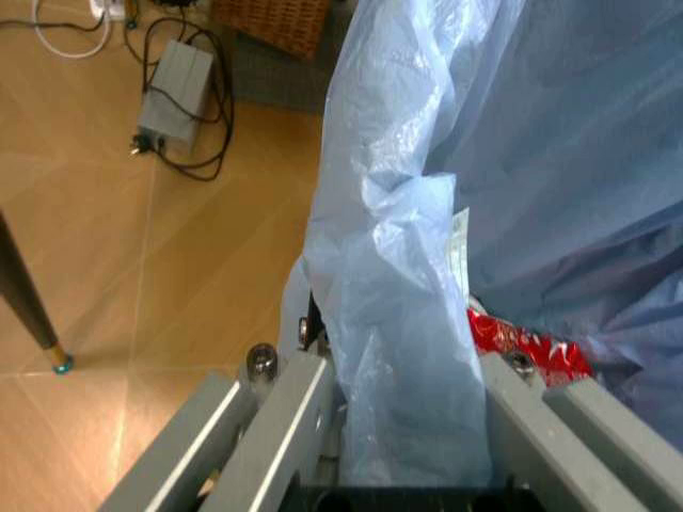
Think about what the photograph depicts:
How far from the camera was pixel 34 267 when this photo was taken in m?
0.743

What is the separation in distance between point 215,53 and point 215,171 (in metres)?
0.326

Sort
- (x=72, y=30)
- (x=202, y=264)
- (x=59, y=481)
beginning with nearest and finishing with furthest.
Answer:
(x=59, y=481) → (x=202, y=264) → (x=72, y=30)

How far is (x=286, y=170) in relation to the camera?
1.005 meters

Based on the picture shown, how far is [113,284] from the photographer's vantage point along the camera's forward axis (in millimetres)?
778

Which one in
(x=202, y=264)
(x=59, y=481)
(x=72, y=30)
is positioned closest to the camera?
(x=59, y=481)

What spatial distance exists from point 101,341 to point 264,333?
0.344 metres

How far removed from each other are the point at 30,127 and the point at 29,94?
81 mm

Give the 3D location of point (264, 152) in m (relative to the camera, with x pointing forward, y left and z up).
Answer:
(1.006, 0.222, 0.231)

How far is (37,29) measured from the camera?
3.047 feet

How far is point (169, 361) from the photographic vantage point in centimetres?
75.9

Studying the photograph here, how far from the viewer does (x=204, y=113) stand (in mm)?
990

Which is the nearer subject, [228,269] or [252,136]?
[228,269]

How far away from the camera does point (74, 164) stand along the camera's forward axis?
84.0cm

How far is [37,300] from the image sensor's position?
53.3 cm

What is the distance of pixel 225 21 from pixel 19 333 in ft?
2.394

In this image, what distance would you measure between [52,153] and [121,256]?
272mm

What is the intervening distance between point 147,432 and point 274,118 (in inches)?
28.05

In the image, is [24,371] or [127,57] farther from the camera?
[127,57]

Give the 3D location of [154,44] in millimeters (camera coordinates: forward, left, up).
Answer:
(1020, 556, 477)

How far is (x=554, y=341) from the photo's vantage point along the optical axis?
214 millimetres

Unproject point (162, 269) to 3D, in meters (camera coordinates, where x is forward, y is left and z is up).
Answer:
(0.820, 0.424, -0.021)

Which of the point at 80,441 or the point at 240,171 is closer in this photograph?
the point at 80,441
